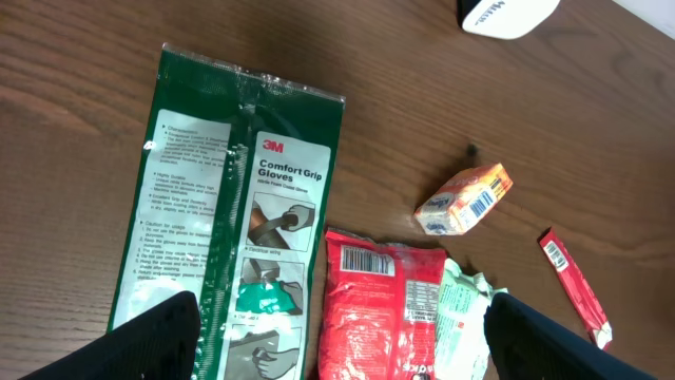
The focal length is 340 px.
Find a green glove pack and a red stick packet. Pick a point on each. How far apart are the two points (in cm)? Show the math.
Green glove pack: at (239, 144), depth ~ 25.3 cm
Red stick packet: at (580, 293), depth ~ 37.8 cm
Gap across the image ~ 37.4 cm
Depth gap = 37.8 - 25.3 = 12.5 cm
Straight-line distance = sqrt(gap across the image**2 + depth gap**2) = sqrt(37.4**2 + 12.5**2) = 39.4 cm
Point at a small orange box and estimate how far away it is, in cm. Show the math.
Pixel: (469, 194)
Edge pixels: (426, 234), (501, 166)
Apparent span = sqrt((501 - 426)**2 + (234 - 166)**2) = 101 px
Real span ~ 8.7 cm
Depth = focal length * real span / apparent span = 340 * 8.7 / 101 = 29.3 cm
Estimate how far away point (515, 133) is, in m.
0.377
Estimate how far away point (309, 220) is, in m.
0.269
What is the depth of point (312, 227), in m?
0.270
